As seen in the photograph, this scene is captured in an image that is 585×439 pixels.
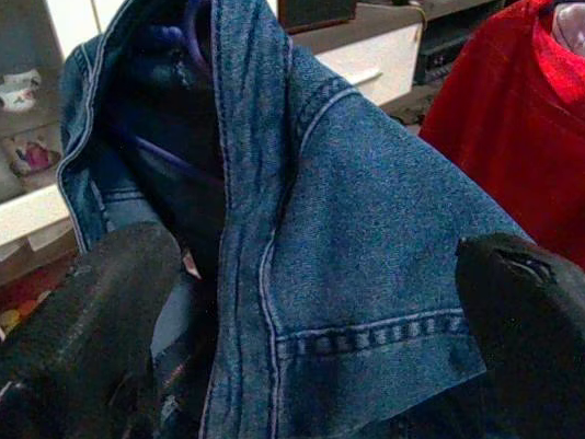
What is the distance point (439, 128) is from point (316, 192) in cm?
30.3

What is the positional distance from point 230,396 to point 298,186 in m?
0.079

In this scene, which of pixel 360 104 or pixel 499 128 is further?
pixel 499 128

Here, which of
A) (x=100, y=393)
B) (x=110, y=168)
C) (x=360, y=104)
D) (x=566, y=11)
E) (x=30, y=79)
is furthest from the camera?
(x=30, y=79)

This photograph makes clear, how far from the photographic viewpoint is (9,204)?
669 mm

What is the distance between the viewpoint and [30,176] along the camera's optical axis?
0.790 metres

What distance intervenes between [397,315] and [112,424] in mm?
107

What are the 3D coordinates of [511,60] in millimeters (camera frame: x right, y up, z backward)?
(168, 122, -345)

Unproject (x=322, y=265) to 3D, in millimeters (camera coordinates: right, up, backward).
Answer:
(11, -16, -159)

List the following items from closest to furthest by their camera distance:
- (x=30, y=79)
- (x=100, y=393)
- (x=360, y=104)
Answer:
(x=100, y=393), (x=360, y=104), (x=30, y=79)

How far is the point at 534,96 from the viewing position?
329 mm

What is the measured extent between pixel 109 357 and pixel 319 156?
10.2 cm

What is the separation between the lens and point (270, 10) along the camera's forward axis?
164mm

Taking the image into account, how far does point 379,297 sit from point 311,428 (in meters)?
0.056

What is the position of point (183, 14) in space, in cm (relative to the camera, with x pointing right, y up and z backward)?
(-4.6, 8.6, -18.6)

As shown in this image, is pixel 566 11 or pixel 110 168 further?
pixel 566 11

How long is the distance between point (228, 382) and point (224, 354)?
1.0 cm

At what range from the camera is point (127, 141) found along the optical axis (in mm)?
227

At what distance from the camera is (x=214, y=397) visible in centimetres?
16.2

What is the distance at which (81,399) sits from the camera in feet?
0.207

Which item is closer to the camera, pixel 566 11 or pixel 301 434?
pixel 301 434

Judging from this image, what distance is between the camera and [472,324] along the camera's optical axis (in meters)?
0.095

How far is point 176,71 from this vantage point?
19.4cm
